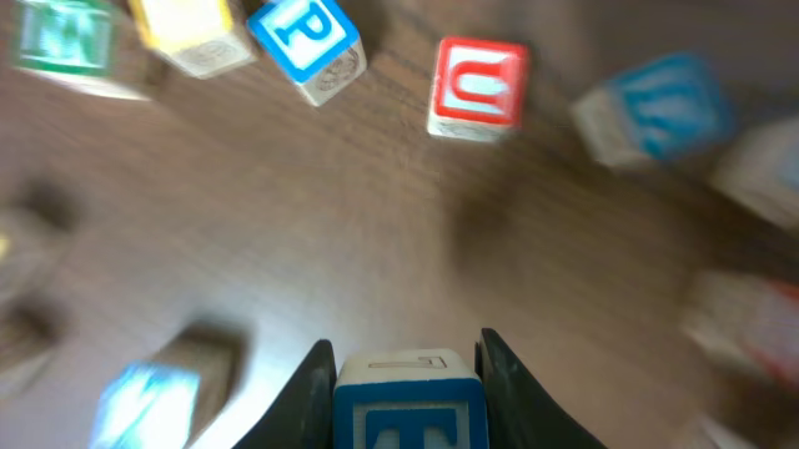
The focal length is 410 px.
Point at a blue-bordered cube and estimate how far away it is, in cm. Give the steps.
Location: (408, 397)
Opposite edges: (333, 399), (483, 399)
Apparent size = 483 − 333 = 150 px
Real size ≈ 2.8 cm
Depth = focal length × real size / apparent size = 410 × 2.8 / 150 = 7.7 cm
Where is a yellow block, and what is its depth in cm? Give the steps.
Location: (179, 24)
Opposite edges: (137, 26), (232, 26)
Apparent size = 232 − 137 = 95 px
Real size ≈ 3.6 cm
Depth = focal length × real size / apparent size = 410 × 3.6 / 95 = 15.5 cm
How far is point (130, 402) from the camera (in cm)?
15.2
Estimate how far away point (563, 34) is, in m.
0.18
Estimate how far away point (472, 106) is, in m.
0.15
